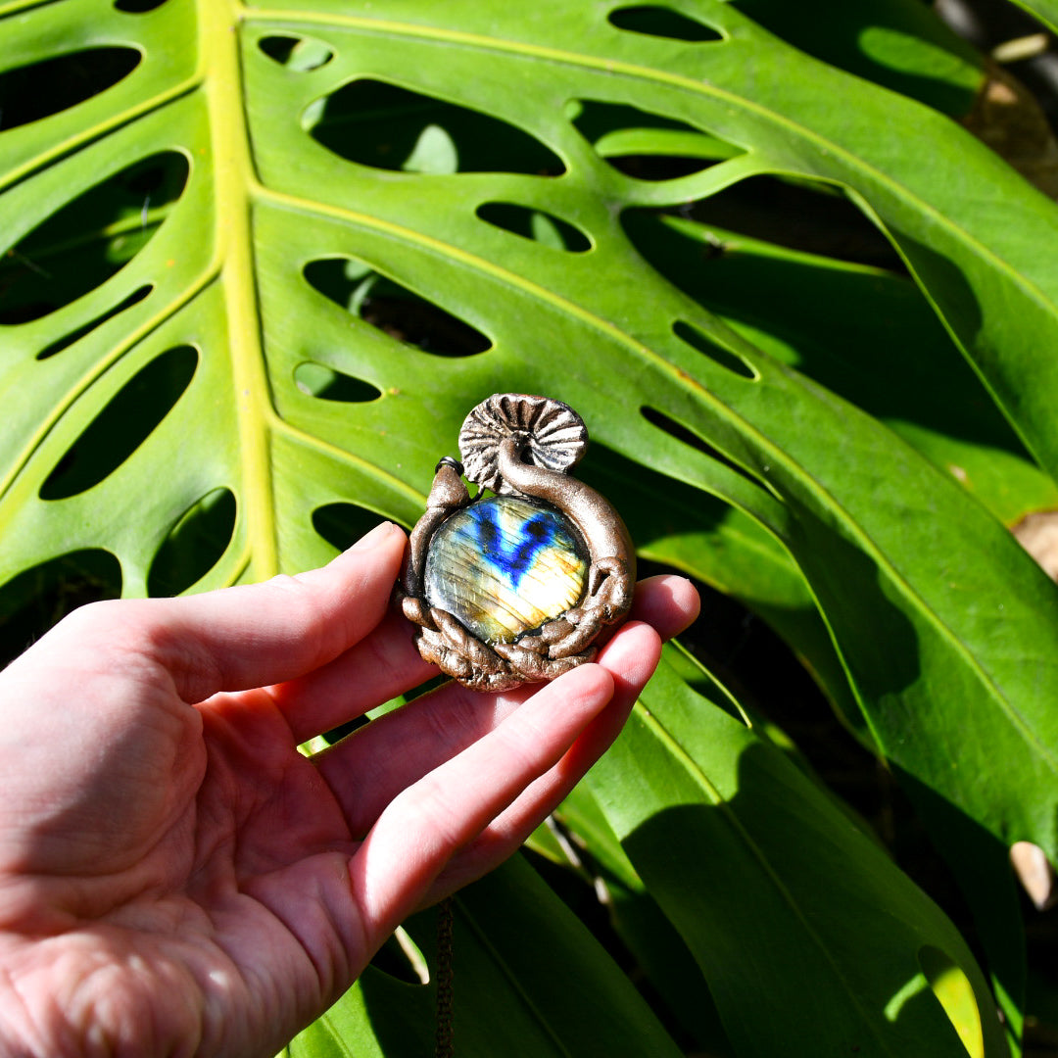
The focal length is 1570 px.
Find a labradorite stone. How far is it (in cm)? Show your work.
Position in the image: (505, 566)
Edge pixels: (423, 579), (586, 559)
Apparent size = sqrt((586 - 423)^2 + (579 - 559)^2) = 164 px
Actual size: about 3.3 cm
Distance = focal length * actual size / apparent size = 1570 * 3.3 / 164 = 31.6 cm
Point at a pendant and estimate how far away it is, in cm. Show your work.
Position in the image: (515, 551)
Edge pixels: (501, 690), (532, 398)
Apparent size = sqrt((532 - 501)^2 + (690 - 398)^2) = 294 px
Actual size: about 5.9 cm
Distance = focal length * actual size / apparent size = 1570 * 5.9 / 294 = 31.5 cm
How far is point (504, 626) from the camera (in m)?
0.312
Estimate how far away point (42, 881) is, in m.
0.260
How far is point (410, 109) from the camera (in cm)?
44.1
